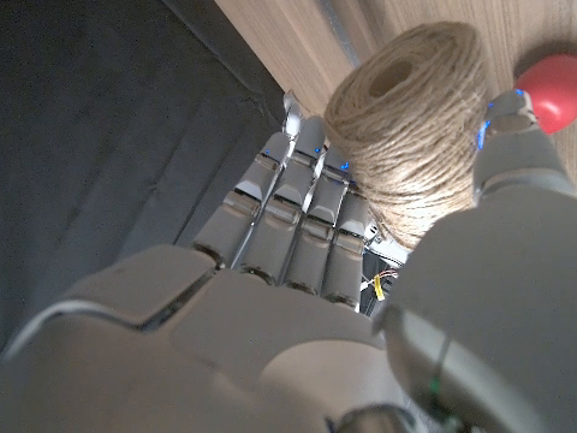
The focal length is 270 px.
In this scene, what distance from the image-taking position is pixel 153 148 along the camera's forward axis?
56.5 cm

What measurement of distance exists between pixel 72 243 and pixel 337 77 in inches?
22.84

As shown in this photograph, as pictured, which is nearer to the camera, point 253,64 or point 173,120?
point 173,120

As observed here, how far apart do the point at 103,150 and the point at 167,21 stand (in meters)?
0.253

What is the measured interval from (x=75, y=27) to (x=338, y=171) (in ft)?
1.861

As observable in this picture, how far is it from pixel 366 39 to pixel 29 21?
0.515 meters

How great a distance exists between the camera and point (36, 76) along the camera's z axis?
0.470 meters

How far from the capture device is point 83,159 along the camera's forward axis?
51.6 centimetres

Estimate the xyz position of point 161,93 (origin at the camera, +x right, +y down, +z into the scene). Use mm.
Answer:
(-242, -220, 555)

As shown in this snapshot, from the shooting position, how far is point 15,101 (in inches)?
18.23

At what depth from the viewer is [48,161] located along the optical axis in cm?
49.4

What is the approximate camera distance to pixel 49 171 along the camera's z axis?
1.630 ft

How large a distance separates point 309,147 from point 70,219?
55.3cm

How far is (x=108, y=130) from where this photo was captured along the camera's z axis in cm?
52.6

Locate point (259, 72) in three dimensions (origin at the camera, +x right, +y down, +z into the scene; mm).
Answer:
(-65, -310, 647)

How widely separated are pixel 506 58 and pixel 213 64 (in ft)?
1.713

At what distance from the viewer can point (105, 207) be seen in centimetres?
54.4

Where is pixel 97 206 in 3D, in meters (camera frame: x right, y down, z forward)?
(-0.351, -0.016, 0.538)

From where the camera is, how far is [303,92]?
0.660m

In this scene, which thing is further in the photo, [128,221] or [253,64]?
[253,64]

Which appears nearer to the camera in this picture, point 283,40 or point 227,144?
point 283,40

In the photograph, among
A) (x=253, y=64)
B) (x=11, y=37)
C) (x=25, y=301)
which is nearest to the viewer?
(x=11, y=37)

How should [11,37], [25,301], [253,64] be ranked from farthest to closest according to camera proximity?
[253,64]
[25,301]
[11,37]
